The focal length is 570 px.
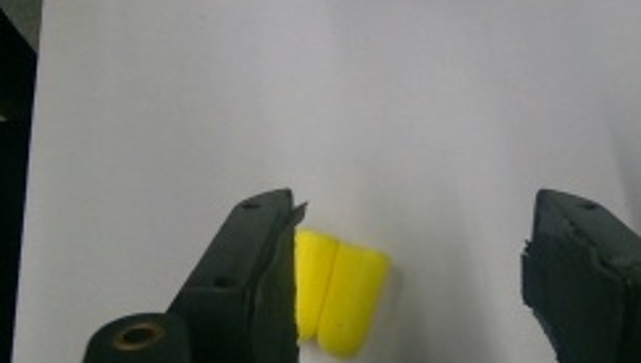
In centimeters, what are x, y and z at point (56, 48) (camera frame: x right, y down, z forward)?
(-7.5, -3.8, 17.0)

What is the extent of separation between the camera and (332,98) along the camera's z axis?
0.148 meters

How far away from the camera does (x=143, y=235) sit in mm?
145

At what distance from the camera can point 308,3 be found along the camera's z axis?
0.158 meters

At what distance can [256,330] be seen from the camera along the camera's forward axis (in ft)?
0.239

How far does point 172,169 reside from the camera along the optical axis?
0.150 metres

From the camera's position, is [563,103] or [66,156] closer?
[563,103]

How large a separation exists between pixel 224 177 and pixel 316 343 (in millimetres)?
47

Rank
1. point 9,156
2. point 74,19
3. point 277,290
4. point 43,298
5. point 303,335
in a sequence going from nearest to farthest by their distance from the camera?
point 277,290 → point 303,335 → point 43,298 → point 74,19 → point 9,156

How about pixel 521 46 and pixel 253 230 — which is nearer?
pixel 253 230

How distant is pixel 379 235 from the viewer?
0.134 metres

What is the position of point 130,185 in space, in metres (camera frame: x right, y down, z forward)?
(-0.049, 0.001, 0.151)

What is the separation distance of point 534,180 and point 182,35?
102 millimetres

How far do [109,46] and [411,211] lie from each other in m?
0.098

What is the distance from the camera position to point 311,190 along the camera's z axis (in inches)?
5.54

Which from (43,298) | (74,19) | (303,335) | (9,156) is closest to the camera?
(303,335)

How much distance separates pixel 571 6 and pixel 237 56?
3.49 inches

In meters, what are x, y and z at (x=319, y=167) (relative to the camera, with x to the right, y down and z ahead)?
(0.000, -0.004, 0.142)

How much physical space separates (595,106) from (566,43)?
18mm

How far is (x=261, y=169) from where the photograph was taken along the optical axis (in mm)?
145

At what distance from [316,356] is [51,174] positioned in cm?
8.6

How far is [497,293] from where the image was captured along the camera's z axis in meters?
0.125

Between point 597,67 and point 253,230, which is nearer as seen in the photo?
point 253,230
